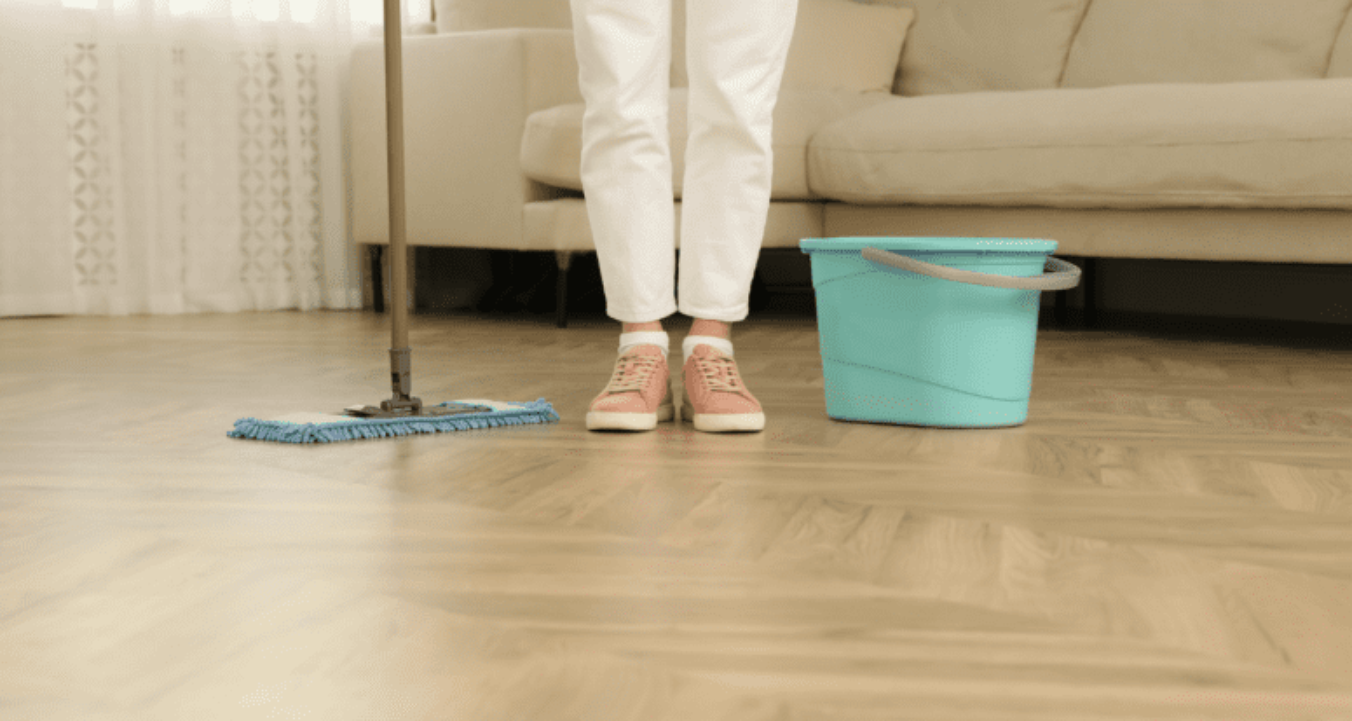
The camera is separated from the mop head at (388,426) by 262 centimetres.
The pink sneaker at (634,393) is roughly 10 centimetres across.
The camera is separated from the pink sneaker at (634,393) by 272 centimetres.
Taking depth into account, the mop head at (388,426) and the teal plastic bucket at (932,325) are 75 centimetres apart.
